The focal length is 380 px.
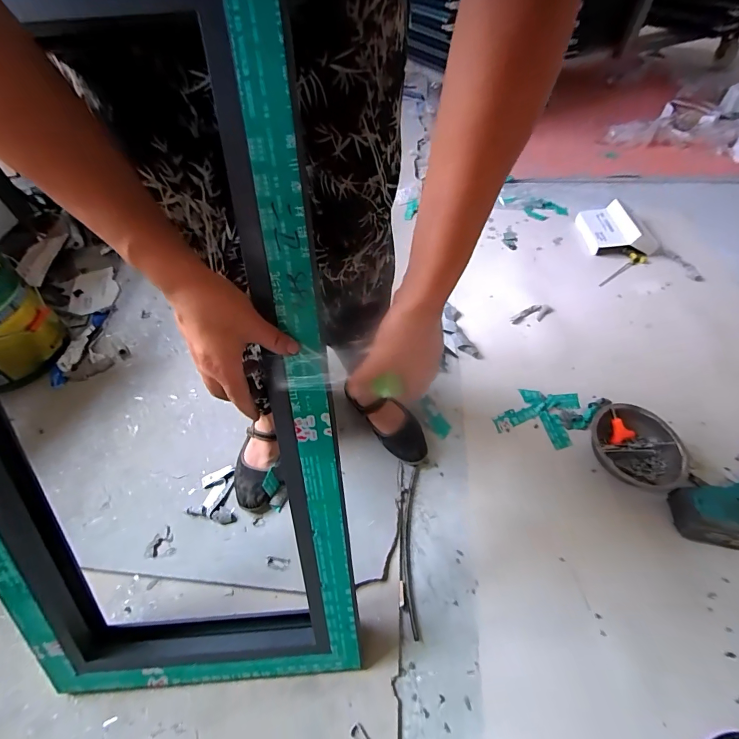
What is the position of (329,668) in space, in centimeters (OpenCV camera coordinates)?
(-6.2, 46.9, 59.0)

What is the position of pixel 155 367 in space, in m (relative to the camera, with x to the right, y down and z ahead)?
(-0.582, -0.005, 1.019)

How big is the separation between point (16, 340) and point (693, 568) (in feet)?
5.327

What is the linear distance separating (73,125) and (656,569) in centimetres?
98.6

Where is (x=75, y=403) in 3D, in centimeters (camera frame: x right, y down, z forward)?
(-76.7, 8.9, 98.0)

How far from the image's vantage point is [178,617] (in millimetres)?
650

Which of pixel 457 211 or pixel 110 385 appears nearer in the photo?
pixel 457 211

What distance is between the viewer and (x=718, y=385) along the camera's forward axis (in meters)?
0.901

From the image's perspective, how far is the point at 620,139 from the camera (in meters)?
1.649

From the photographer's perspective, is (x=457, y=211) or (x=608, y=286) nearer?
(x=457, y=211)

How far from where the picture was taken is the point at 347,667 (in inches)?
23.26

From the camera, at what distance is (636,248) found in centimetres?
116.6

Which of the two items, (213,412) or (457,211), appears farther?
(213,412)

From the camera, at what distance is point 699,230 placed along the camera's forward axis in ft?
4.251

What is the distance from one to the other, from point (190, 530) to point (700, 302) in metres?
1.413

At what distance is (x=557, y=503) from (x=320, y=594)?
1.637 ft

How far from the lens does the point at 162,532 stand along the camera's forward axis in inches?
29.31

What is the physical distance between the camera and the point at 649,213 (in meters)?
1.359

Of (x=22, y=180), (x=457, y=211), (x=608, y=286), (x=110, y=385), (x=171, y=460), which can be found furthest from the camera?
(x=22, y=180)

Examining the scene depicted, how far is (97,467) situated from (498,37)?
3.350ft

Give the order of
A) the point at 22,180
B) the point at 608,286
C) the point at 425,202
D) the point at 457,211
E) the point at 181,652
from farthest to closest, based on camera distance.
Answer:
the point at 22,180
the point at 608,286
the point at 181,652
the point at 425,202
the point at 457,211

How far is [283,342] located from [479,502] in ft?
1.887

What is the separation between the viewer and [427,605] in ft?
2.132
